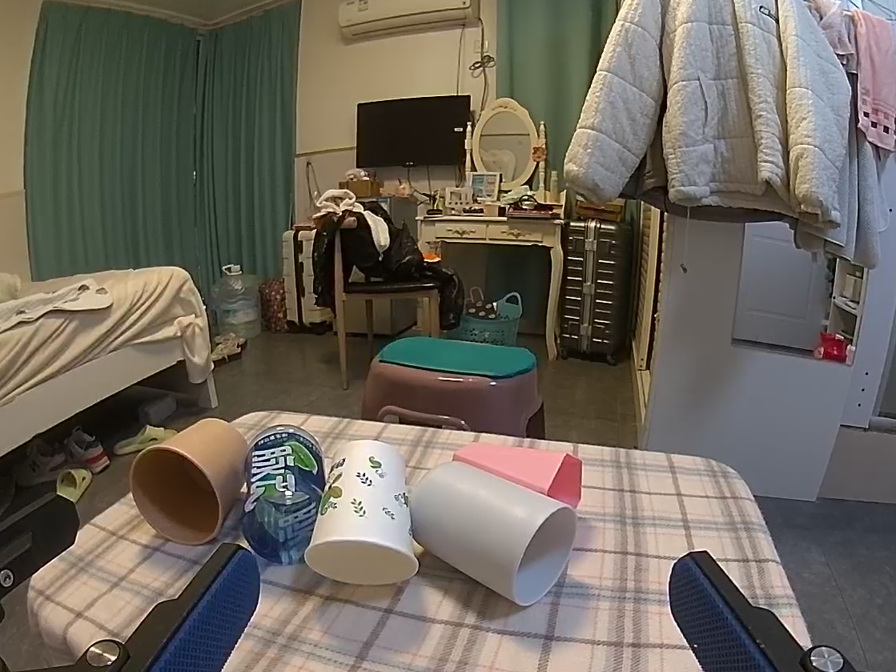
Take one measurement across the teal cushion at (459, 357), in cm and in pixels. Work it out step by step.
Real size ≈ 31.3 cm
Opposite edges: (381, 349), (535, 365)
Size in the image = √((535 − 381)² + (365 − 349)²) = 155 px
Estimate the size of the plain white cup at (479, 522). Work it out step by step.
Real size ≈ 11.6 cm
Opposite edges: (412, 489), (565, 566)
Size in the image = √((565 − 412)² + (566 − 489)²) = 171 px
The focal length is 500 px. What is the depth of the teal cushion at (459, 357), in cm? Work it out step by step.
Distance from the camera = focal length × real size / size in the image = 500 × 31.3 / 155 = 101.0 cm
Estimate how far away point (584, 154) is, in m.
0.89
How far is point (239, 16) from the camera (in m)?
2.55
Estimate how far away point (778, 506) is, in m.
1.23
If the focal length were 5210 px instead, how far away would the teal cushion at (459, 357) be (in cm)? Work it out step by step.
Distance from the camera = focal length × real size / size in the image = 5210 × 31.3 / 155 = 1052.1 cm
